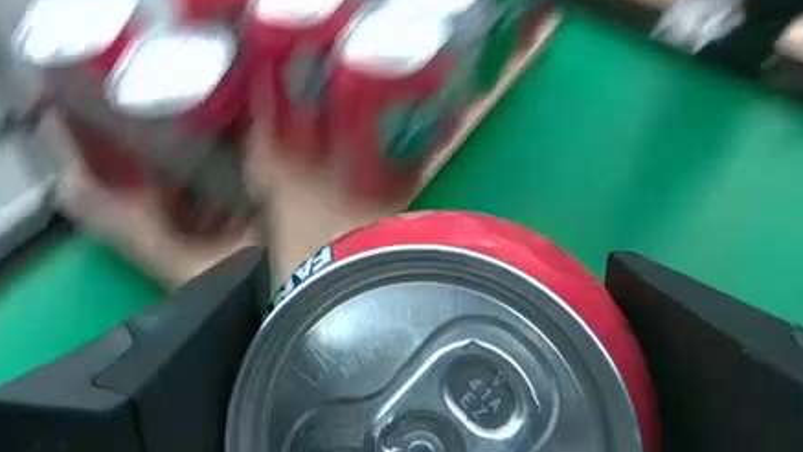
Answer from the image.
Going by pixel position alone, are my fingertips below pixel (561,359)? nope
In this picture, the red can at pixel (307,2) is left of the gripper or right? left
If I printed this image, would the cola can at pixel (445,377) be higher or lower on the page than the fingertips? lower
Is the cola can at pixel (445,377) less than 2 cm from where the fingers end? nope
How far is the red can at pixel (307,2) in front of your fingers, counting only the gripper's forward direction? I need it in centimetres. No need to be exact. around 26 cm
